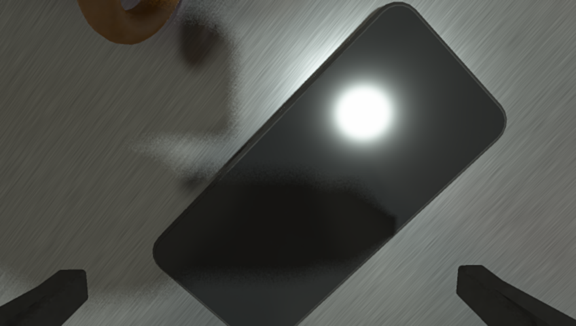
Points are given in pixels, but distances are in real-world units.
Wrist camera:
1. What's the distance between the spot at column 314, row 162 and the spot at column 3, row 236? Roughly is fine.
roughly 0.14m
2. What's the distance between the spot at column 147, row 178 and the phone at column 333, row 174? Roughly is fine.
roughly 0.08m
3. What's the distance between the spot at column 187, row 10 and the spot at column 115, row 161? Roughly is fine.
roughly 0.07m
4. What's the distance between the spot at column 68, row 51 and the spot at column 401, row 142? Roughly is fine.
roughly 0.14m
5. What is the depth value of the spot at column 3, row 236? Roughly is fine.
roughly 0.16m
6. Is it more than 0.3m from the camera to the phone at column 333, row 174? (Y/N)
N
